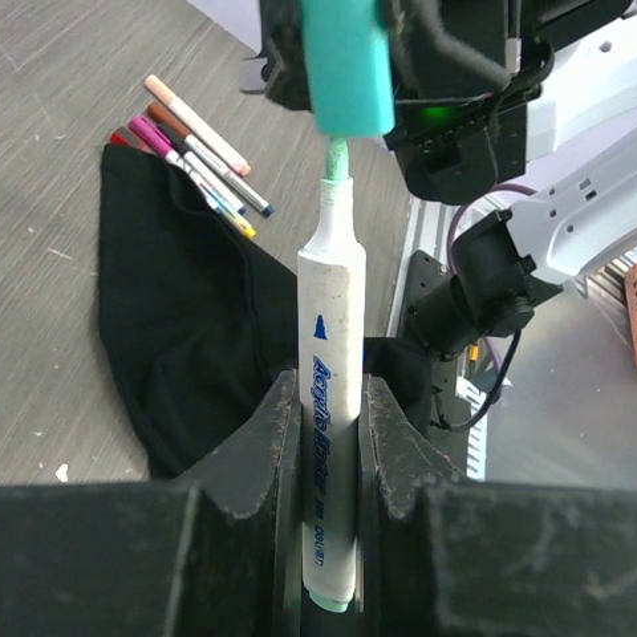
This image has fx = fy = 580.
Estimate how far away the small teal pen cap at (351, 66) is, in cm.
8.5
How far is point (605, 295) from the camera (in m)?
0.85
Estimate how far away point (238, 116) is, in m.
0.57
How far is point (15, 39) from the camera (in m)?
0.46
